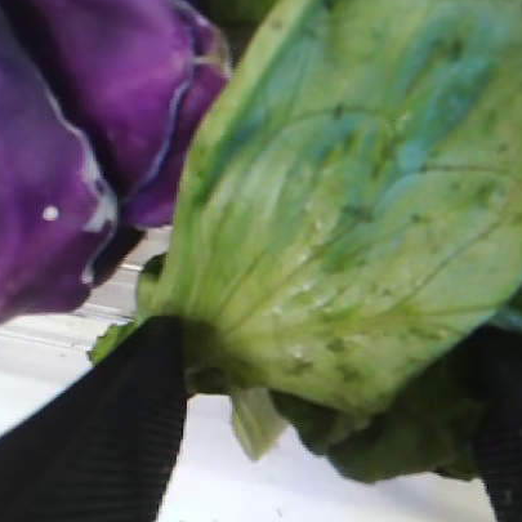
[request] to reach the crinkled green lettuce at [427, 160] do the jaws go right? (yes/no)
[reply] Yes
